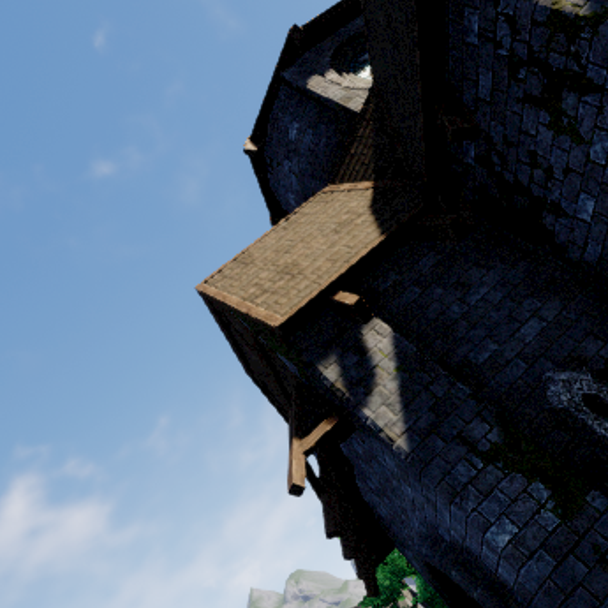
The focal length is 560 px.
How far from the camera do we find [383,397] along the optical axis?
19.7ft

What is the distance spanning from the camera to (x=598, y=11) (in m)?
4.51

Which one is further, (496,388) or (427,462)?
(496,388)

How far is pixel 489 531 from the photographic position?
5.10 metres

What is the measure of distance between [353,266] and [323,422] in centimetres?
181

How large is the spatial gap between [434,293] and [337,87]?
19.4ft

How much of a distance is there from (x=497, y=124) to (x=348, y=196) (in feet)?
11.8

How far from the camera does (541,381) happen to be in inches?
235

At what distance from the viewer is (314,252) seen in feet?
25.8

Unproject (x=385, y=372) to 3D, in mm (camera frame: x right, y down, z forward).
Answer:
(887, 725, 6181)

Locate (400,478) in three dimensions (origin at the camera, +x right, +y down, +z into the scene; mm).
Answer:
(1084, 1916, 6391)

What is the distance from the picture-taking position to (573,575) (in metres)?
4.78

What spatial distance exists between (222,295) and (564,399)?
4837 millimetres

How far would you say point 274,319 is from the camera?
658 centimetres

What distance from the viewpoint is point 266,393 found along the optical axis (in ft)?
39.1

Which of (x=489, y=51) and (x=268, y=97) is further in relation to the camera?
(x=268, y=97)

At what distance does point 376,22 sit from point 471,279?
12.9 feet

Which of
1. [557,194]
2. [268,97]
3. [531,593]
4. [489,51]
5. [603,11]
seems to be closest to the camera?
[603,11]

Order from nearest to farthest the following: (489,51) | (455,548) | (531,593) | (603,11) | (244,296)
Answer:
(603,11) → (531,593) → (489,51) → (455,548) → (244,296)

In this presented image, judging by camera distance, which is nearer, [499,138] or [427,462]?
[427,462]

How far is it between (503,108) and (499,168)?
819 mm

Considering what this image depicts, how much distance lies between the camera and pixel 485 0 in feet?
16.8

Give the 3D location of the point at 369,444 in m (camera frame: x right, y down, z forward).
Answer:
(0.76, 1.60, 6.58)
